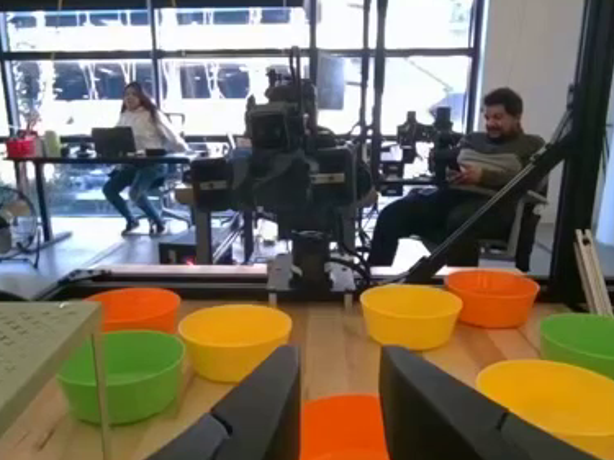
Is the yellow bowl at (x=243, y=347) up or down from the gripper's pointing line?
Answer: down
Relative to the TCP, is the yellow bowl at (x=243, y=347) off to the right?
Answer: no
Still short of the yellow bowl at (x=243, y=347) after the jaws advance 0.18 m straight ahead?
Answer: yes
